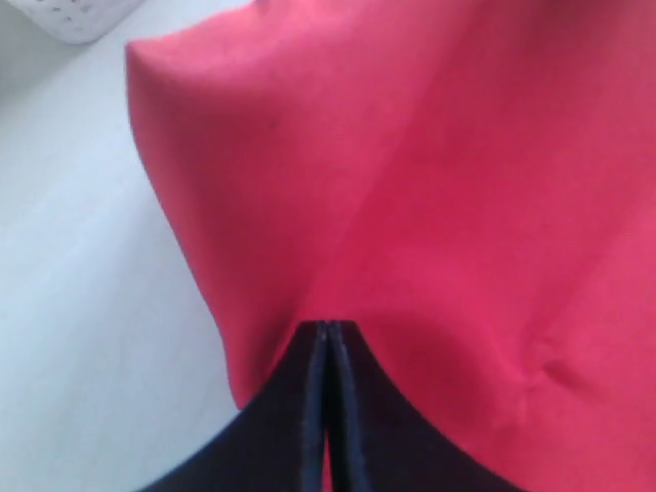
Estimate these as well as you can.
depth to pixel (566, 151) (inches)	7
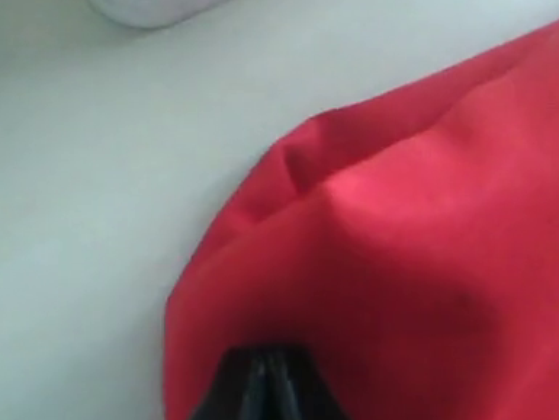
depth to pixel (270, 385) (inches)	4
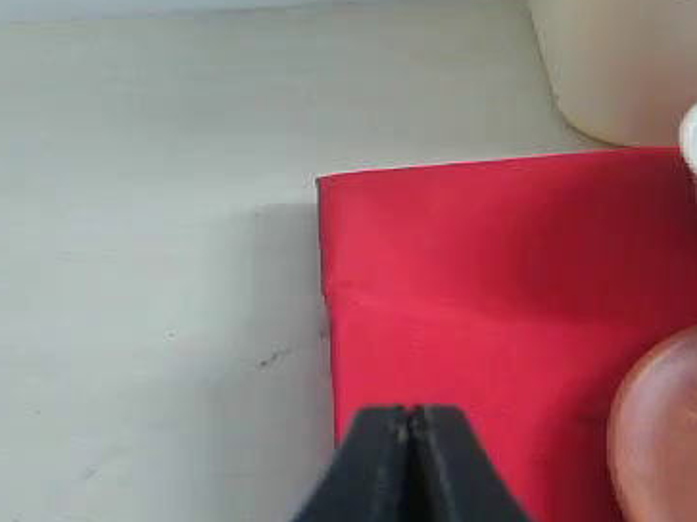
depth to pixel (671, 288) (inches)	15
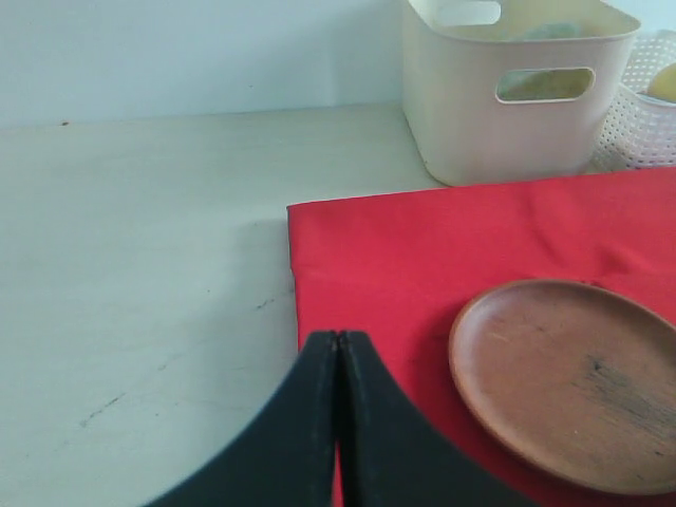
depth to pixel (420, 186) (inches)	19
